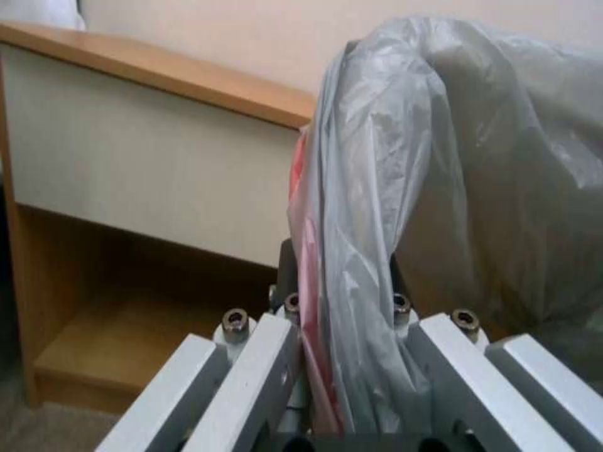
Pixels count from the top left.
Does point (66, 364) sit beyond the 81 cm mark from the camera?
Nope.

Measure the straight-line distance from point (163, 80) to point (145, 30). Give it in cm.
Roughly 41.6 cm.

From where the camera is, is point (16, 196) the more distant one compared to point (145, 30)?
Nope.

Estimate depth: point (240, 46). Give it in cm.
Roughly 64.7 cm.

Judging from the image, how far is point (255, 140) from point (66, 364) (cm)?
Roughly 45.0 cm.

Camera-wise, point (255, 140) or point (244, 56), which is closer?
Point (255, 140).

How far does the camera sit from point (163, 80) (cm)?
Roughly 32.2 cm.

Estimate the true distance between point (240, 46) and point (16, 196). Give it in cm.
Roughly 43.3 cm.

